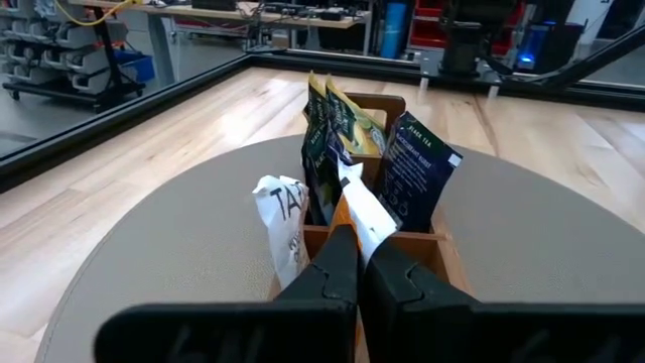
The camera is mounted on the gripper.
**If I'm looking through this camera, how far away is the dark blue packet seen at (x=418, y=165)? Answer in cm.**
16.5 cm.

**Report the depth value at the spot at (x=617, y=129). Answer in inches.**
16.5 in.

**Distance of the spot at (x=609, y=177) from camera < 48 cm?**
Yes.

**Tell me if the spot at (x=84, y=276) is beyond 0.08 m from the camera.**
Yes.

